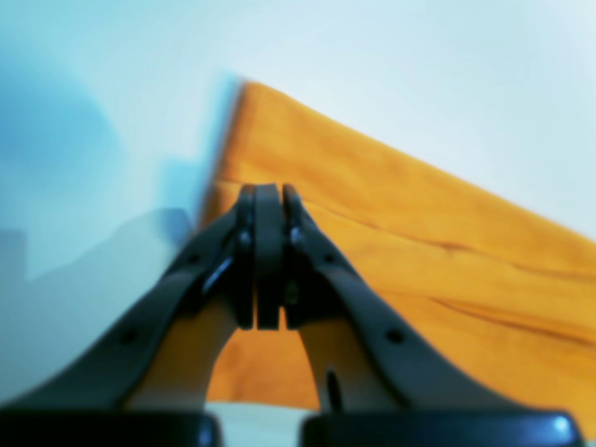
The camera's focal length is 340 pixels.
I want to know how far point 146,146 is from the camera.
Close to 15.3 centimeters.
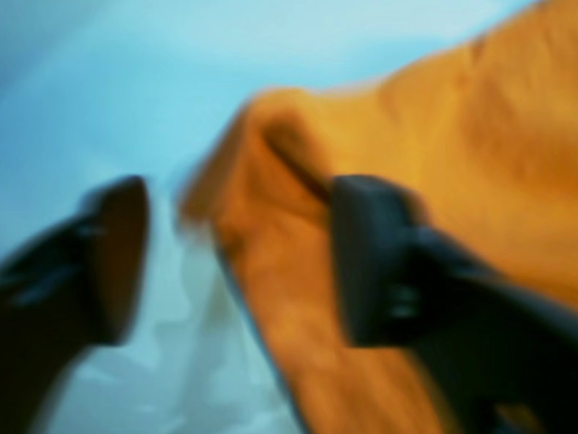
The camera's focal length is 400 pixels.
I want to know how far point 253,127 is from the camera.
Close to 19.4 centimeters.
